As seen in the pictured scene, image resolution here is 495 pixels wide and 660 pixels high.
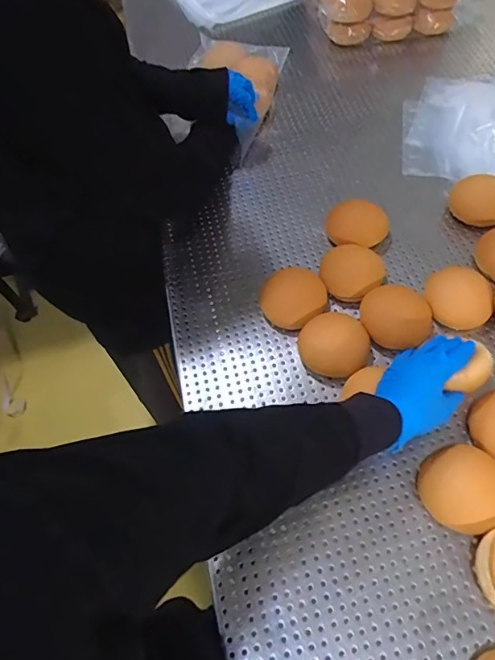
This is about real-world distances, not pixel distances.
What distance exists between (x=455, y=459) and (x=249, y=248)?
457mm

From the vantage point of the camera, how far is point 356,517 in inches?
22.25

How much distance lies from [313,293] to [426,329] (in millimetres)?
174

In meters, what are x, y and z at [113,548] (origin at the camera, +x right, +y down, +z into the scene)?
(-0.089, 0.146, 0.320)

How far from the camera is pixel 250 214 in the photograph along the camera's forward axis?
82.8 cm

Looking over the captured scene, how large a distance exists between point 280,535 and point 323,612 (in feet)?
0.293

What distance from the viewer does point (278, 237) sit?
0.802 m

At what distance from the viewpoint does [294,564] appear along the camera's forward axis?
1.787 ft

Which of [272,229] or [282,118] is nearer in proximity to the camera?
[272,229]

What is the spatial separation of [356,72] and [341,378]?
0.783 metres

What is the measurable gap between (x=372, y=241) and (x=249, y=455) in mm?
473

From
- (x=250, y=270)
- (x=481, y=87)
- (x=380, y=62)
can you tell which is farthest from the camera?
(x=380, y=62)

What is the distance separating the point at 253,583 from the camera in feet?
1.763

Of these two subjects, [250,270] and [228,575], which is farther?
[250,270]

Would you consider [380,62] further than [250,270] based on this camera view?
Yes

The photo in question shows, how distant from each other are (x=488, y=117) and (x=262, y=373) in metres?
0.692

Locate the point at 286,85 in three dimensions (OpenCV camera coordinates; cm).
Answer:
(8.6, -53.7, 98.5)

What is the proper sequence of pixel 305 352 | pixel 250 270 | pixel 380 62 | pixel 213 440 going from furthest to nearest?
pixel 380 62
pixel 250 270
pixel 305 352
pixel 213 440

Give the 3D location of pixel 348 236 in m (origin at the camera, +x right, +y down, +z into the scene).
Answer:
(0.169, -0.158, 0.760)

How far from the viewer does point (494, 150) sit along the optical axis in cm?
83.1

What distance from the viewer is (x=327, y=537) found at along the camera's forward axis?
0.555 m

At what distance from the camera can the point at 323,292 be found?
0.696m

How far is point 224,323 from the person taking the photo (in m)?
0.718
